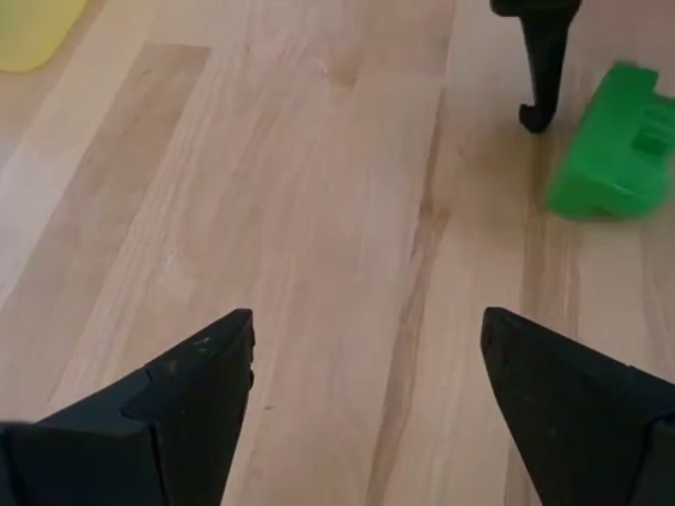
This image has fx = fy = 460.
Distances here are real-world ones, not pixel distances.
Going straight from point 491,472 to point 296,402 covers 77 millimetres.
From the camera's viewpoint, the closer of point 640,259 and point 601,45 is point 640,259.
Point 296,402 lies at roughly 181 millimetres from the camera.
